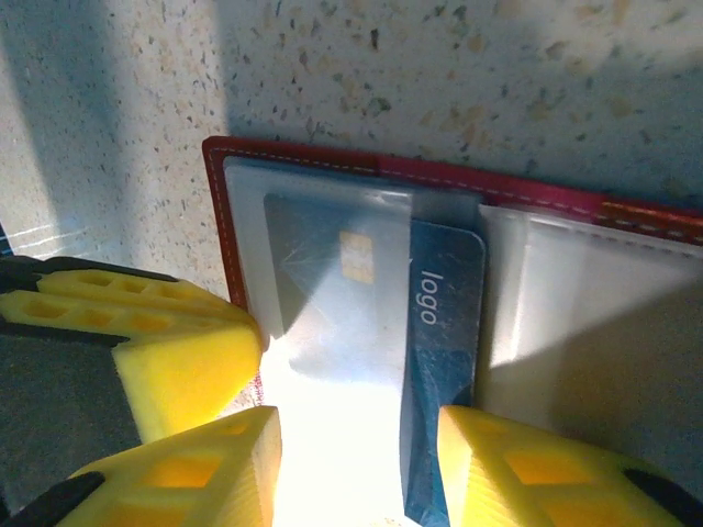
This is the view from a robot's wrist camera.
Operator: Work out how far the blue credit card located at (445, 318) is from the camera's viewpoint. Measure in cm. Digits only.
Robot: 8.6
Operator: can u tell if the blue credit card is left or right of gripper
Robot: right
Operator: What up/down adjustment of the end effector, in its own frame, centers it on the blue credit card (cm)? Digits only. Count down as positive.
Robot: -2.5
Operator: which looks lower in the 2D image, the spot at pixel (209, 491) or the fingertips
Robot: the spot at pixel (209, 491)
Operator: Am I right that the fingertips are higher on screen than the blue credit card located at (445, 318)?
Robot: no
